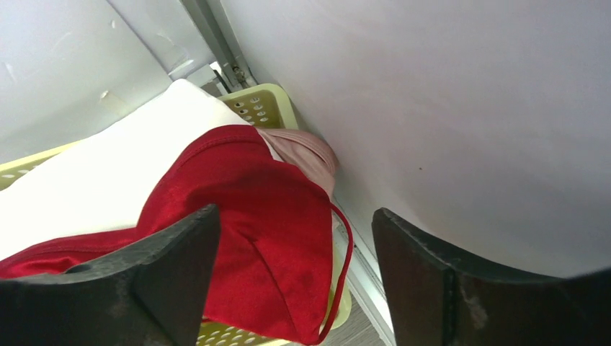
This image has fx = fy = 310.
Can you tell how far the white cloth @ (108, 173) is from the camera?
The depth is 9.2 in.
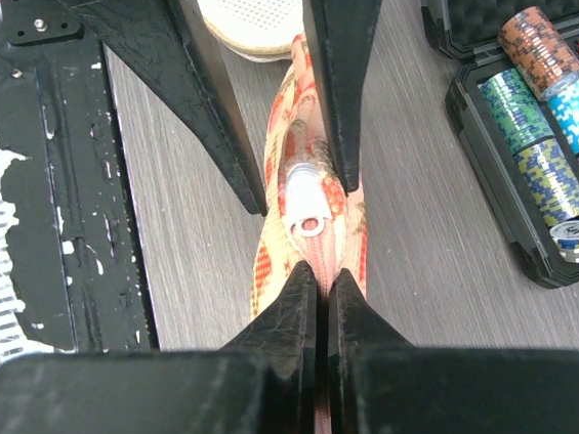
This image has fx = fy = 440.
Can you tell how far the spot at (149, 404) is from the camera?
The depth is 1.3 in.
